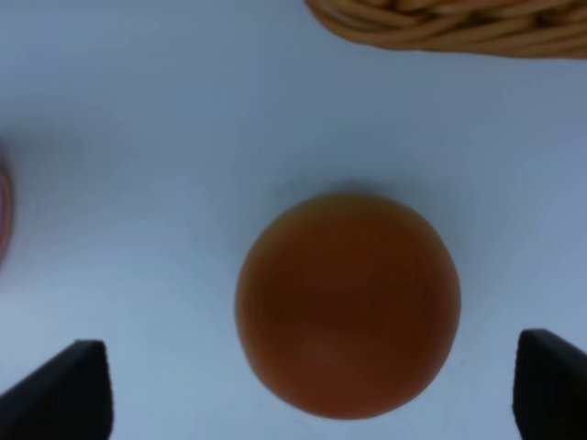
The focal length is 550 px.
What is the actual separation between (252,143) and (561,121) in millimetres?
109

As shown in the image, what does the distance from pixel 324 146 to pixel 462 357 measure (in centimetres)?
9.1

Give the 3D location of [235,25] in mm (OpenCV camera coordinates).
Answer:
(-20, -69, 192)

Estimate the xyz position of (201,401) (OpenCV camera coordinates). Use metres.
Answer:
(-0.032, 0.064, 0.199)

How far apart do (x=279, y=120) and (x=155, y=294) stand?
0.249 ft

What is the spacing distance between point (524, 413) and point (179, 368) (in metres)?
0.12

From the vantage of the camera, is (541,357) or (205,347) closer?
(541,357)

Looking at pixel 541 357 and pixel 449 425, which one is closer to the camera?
pixel 541 357

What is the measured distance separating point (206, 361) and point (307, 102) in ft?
0.33

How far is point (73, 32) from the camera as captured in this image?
19.2 centimetres

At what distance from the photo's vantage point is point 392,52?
0.635 ft

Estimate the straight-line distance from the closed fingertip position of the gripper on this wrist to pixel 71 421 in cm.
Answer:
4.9

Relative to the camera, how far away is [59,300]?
0.20 meters

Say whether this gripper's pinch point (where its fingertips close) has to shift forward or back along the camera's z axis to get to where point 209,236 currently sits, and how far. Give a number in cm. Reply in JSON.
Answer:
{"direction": "forward", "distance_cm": 7.7}

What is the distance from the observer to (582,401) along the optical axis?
9.2 centimetres

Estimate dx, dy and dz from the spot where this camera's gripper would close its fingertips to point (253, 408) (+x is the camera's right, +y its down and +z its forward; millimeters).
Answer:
(-18, 36, 80)

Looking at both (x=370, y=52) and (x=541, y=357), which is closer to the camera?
(x=541, y=357)

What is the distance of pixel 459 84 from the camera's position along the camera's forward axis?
7.67 inches

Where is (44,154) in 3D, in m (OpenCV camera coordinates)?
(-0.086, -0.024, 0.194)

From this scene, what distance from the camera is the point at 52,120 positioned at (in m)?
0.19

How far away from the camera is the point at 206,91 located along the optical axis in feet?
0.64

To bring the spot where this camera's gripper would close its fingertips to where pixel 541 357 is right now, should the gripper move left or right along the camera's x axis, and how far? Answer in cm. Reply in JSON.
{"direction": "right", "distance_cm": 4.2}

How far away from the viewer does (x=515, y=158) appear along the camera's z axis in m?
0.20

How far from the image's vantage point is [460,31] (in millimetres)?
158

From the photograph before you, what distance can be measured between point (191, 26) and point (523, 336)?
0.15m
